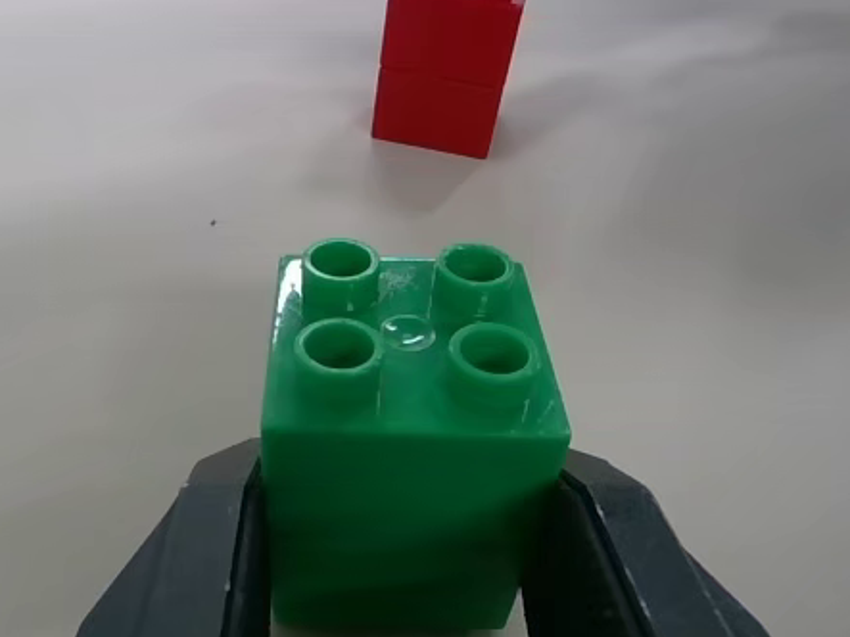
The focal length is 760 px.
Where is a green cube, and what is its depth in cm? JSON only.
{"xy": [419, 428], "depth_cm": 7.7}
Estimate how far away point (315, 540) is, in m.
0.089
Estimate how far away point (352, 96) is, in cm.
22.0
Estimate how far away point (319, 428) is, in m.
0.076
